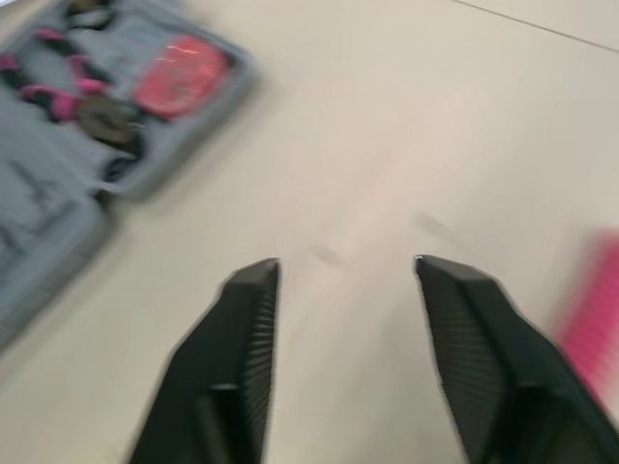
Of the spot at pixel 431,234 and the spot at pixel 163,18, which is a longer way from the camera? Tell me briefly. The spot at pixel 163,18 lies farther out.
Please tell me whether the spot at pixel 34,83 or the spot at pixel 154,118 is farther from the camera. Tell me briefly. The spot at pixel 34,83 is further away.
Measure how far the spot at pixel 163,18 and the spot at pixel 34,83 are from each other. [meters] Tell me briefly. Close to 0.108 m.
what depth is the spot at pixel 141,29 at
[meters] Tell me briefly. Close to 0.296 m.
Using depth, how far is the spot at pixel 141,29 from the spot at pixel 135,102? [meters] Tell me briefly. About 0.090 m, straight-line.
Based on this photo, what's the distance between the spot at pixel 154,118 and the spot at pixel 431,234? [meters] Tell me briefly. About 0.184 m.
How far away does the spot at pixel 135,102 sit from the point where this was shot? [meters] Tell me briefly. 0.248 m from the camera.
